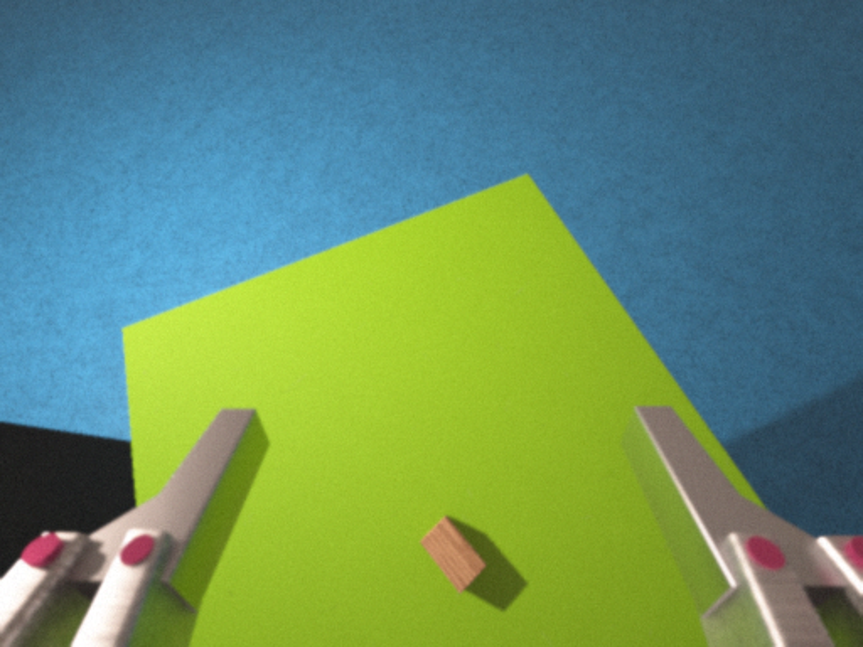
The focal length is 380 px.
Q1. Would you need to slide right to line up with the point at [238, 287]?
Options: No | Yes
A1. No

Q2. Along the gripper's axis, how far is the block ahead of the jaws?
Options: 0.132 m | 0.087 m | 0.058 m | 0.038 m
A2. 0.087 m

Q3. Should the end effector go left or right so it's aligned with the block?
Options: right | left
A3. right

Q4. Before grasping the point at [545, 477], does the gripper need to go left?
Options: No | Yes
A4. No

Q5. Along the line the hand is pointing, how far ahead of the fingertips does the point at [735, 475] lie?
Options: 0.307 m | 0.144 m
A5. 0.144 m

